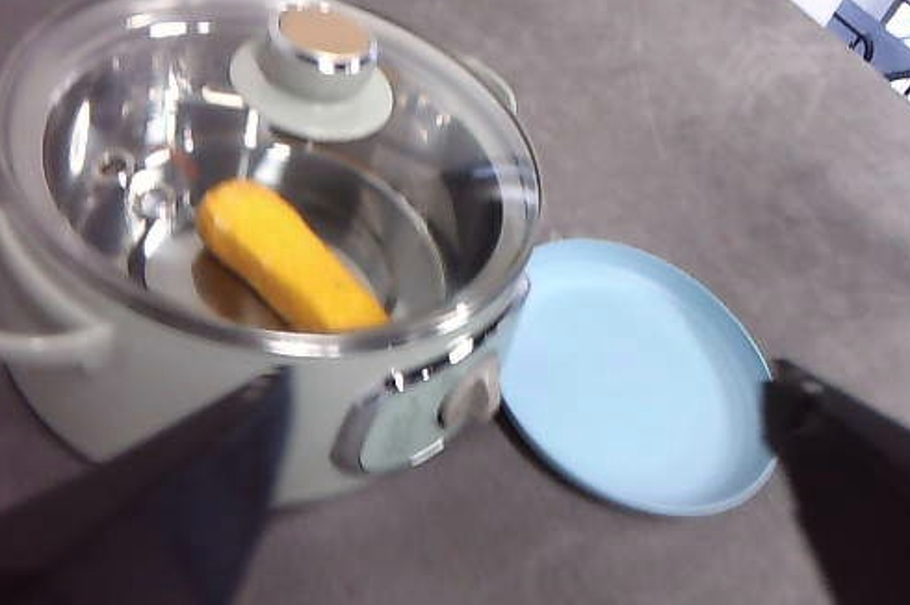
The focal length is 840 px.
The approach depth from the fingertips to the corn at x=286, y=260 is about 25.7 cm.
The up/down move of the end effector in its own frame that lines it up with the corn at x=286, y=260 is 8.8 cm down.
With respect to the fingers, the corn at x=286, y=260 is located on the left.
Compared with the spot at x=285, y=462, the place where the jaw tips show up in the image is higher.
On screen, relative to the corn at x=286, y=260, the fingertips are lower.
